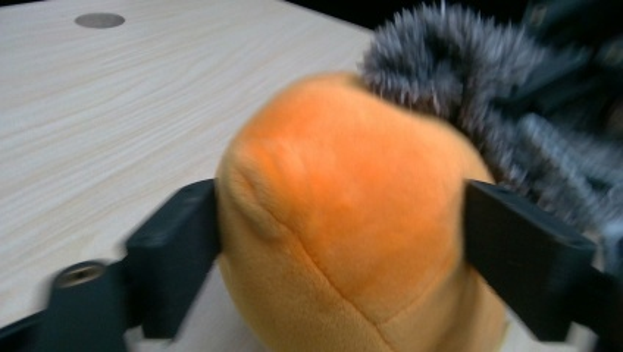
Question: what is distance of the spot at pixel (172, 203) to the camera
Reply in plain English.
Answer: The spot at pixel (172, 203) sits about 78 mm away.

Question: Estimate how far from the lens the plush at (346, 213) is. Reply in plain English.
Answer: Estimated at 78 mm.

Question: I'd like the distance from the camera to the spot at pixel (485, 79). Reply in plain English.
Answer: The spot at pixel (485, 79) sits about 103 mm away.

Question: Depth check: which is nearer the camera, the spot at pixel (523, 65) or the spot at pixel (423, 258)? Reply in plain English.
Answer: the spot at pixel (423, 258)

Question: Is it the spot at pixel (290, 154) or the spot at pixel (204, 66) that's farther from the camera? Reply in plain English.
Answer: The spot at pixel (204, 66), it's more distant.

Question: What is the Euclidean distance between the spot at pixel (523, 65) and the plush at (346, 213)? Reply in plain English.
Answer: I'd say 80 mm.

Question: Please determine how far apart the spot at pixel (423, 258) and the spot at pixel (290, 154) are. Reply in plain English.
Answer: That's roughly 43 mm.

